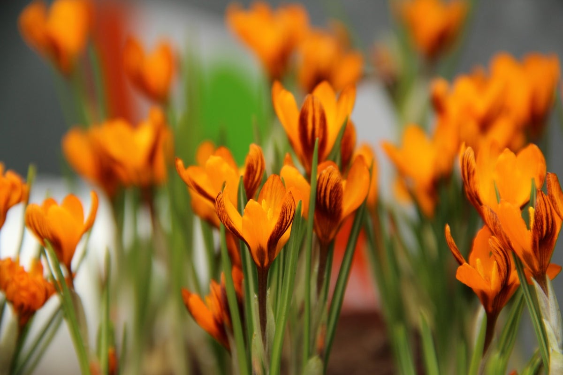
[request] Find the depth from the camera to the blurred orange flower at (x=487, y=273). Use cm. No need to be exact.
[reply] 28 cm
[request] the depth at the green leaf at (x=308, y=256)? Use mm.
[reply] 289 mm
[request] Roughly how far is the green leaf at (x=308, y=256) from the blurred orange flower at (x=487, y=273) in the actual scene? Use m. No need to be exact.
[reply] 0.07 m
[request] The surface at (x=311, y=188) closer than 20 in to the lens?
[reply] Yes
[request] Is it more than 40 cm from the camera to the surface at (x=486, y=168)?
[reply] No
